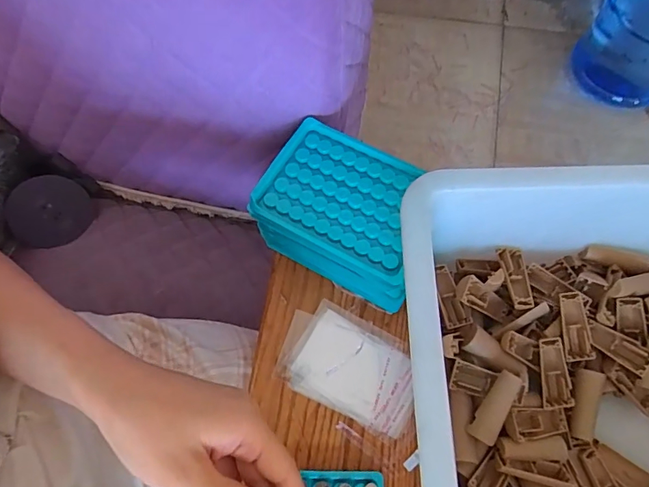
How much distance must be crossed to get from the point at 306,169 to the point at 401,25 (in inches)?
38.15

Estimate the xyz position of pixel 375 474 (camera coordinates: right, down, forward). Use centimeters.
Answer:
(3.8, 17.1, 33.6)

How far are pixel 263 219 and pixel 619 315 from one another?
0.28 metres

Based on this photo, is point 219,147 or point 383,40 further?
point 383,40

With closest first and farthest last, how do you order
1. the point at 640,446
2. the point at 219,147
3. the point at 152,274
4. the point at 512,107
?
the point at 640,446
the point at 219,147
the point at 152,274
the point at 512,107

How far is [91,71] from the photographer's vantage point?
38.7 cm

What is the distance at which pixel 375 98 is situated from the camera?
110.7cm

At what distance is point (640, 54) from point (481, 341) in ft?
3.12

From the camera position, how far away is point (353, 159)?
36.2 centimetres

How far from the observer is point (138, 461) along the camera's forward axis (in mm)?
216

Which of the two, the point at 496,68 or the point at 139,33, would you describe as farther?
the point at 496,68

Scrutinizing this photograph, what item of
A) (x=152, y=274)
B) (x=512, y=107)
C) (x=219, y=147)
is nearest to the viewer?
(x=219, y=147)

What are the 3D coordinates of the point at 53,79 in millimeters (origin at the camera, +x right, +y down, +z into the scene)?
(-246, -148, 410)

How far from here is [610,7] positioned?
918 mm

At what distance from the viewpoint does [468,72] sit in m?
1.11

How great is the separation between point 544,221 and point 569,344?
0.306 feet

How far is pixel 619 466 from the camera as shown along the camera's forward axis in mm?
331

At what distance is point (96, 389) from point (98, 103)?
0.29 m

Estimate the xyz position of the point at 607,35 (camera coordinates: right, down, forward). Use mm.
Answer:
(602, -441, 961)

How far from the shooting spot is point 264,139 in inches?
15.98

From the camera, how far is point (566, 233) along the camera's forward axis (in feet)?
1.12

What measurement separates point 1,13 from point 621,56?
1.10 meters

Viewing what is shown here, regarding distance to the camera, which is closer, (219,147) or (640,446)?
(640,446)
